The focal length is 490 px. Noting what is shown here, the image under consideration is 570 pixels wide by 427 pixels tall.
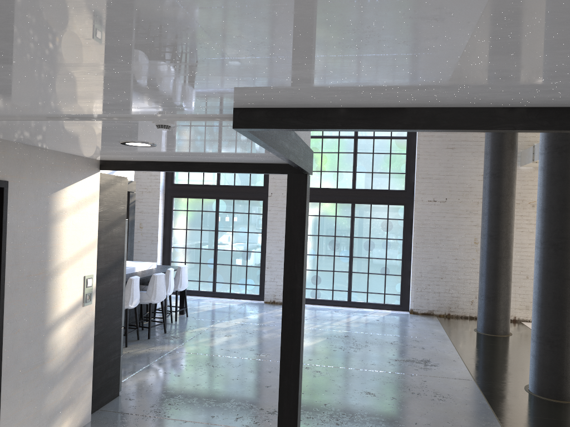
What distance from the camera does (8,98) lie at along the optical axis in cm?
197

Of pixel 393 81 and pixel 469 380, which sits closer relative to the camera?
pixel 393 81

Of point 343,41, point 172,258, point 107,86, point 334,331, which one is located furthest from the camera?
point 172,258

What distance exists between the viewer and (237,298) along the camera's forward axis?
10912mm

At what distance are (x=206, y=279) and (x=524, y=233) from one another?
6.67 metres

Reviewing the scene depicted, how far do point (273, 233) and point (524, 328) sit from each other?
202 inches

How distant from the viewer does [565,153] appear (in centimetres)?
528

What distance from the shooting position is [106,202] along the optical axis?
455 centimetres

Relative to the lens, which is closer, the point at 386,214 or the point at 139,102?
the point at 139,102

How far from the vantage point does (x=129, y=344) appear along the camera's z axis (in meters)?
6.85

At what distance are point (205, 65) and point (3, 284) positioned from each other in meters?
2.55

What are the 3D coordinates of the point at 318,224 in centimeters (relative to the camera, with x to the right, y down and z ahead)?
(71, 7, 1063)

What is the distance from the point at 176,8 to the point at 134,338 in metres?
6.77

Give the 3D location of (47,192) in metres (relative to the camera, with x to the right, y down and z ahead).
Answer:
(-1.75, -0.21, 3.63)

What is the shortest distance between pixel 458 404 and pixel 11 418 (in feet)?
13.3

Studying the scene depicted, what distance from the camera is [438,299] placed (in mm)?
9855

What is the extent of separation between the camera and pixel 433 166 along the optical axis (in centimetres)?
987

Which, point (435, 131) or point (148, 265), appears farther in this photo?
point (148, 265)

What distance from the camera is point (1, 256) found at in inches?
126

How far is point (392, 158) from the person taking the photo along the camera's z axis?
10335 mm

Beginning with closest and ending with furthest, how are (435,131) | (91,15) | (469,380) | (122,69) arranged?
(91,15) → (122,69) → (435,131) → (469,380)

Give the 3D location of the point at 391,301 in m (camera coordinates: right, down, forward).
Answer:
(2.23, 1.68, 10.34)

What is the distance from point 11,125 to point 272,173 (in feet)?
6.33
